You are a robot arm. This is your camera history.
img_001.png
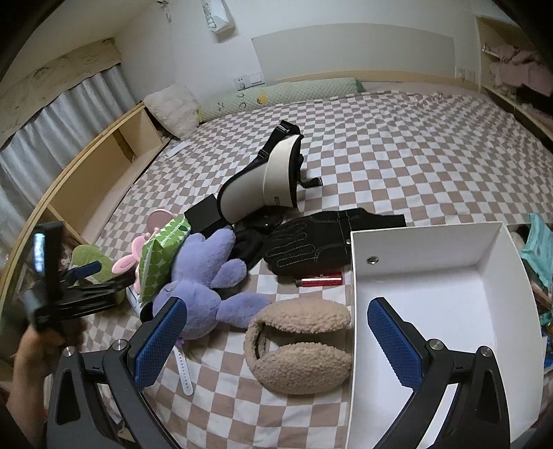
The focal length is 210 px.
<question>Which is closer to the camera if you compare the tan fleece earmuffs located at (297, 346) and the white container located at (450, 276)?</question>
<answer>tan fleece earmuffs</answer>
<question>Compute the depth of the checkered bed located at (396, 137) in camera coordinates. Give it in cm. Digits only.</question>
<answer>53.5</answer>
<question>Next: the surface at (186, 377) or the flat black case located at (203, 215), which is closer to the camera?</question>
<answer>surface at (186, 377)</answer>
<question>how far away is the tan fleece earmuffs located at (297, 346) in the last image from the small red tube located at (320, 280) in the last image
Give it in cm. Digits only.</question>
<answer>15.3</answer>
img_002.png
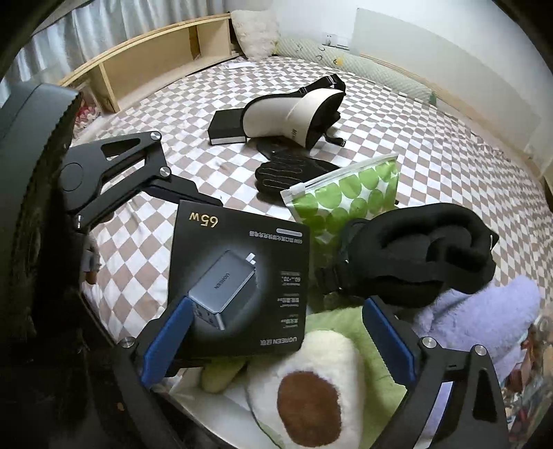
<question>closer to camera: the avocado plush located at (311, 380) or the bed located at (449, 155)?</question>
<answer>avocado plush</answer>
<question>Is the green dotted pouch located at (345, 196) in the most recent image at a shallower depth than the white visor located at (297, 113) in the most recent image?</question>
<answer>yes</answer>
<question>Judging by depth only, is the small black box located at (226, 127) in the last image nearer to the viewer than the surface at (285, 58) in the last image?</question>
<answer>yes</answer>
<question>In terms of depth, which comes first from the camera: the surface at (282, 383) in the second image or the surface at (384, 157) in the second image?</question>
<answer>surface at (282, 383) in the second image</answer>
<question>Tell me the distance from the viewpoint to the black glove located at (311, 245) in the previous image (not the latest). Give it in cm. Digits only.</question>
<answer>35.9</answer>
